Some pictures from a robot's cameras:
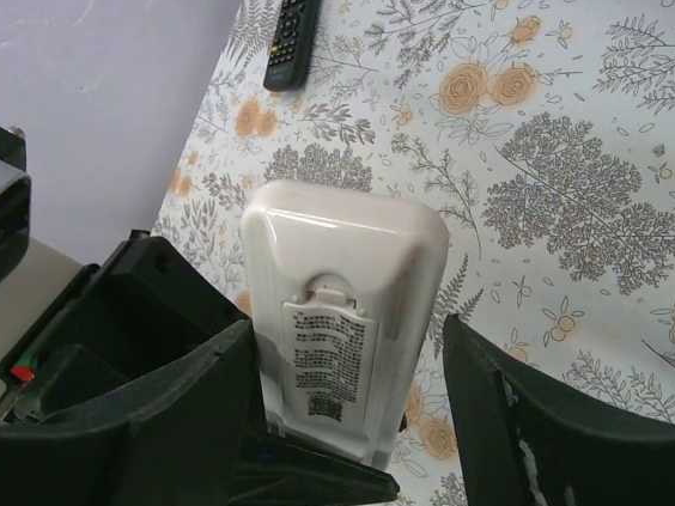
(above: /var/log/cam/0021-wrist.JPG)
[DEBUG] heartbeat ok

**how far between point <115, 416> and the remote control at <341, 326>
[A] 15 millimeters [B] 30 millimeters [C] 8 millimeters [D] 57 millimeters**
D

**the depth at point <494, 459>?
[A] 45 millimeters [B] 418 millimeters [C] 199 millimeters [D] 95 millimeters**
D

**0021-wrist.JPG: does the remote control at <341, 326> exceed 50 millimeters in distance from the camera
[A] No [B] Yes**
B

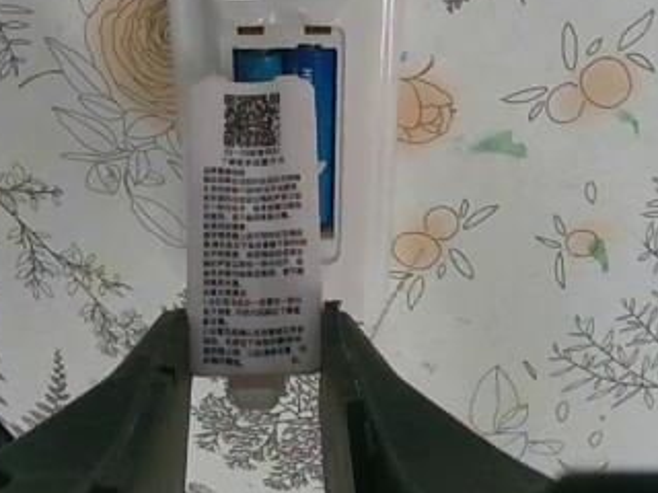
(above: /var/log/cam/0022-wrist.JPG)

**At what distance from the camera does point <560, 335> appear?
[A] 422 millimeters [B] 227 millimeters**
B

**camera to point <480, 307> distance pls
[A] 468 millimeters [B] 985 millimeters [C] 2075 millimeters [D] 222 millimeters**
D

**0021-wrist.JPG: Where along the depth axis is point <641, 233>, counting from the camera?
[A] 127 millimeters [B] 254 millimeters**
B

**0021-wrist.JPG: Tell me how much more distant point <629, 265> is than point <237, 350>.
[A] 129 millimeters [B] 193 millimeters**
A

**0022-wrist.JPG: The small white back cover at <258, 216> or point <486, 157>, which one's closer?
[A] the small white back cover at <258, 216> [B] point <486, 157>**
A

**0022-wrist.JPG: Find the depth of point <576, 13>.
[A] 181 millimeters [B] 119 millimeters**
A

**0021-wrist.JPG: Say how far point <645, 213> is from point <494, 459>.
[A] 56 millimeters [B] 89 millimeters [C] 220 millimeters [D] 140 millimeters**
C

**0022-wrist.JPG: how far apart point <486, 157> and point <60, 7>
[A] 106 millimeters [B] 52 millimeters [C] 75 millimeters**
A

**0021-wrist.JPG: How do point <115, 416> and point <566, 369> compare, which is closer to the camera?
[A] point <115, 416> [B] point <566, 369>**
A

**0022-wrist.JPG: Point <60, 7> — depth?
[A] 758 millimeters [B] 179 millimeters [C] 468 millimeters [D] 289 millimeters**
B

